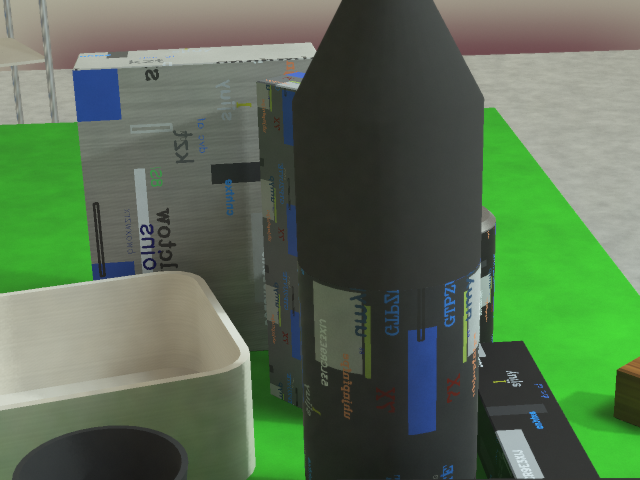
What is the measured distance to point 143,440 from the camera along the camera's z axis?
0.560 meters

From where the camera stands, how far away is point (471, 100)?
0.513 meters

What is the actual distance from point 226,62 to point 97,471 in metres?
0.300

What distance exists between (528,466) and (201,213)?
11.77 inches

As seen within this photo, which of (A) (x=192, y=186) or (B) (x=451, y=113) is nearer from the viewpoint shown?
(B) (x=451, y=113)

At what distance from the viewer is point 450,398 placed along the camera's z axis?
21.60 inches

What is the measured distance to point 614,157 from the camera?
3470 millimetres

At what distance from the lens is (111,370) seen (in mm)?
786

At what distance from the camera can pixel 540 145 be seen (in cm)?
361.8

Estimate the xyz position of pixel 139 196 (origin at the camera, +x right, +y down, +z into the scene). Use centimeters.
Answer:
(-12.1, -2.9, 77.8)

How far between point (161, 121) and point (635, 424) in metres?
0.356

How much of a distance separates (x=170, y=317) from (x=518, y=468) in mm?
286

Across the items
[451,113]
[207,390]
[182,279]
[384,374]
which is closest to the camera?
[451,113]

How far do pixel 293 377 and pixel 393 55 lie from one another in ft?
0.978

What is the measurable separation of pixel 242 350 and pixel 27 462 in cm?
15.9

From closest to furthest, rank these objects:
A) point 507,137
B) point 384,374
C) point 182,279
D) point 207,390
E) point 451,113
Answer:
point 451,113 → point 384,374 → point 207,390 → point 182,279 → point 507,137

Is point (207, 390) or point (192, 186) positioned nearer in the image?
point (207, 390)

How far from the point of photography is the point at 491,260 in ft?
2.470

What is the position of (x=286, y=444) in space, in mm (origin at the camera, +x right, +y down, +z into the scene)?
(-20, 123, 702)

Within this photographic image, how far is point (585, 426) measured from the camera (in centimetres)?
71.3

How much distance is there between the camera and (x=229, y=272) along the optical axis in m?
0.804

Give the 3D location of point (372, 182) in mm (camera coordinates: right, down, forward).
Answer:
(23, -25, 504)
